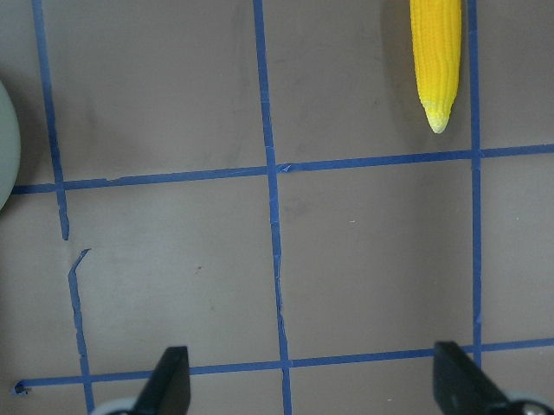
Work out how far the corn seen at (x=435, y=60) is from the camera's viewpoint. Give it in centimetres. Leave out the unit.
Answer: 40.9
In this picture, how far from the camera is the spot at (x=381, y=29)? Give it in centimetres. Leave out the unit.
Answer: 44.4
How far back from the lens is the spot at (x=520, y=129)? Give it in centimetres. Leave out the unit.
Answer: 46.1
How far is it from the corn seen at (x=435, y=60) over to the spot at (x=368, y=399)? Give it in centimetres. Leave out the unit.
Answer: 40.6
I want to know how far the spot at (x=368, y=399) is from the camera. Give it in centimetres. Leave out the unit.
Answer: 50.5
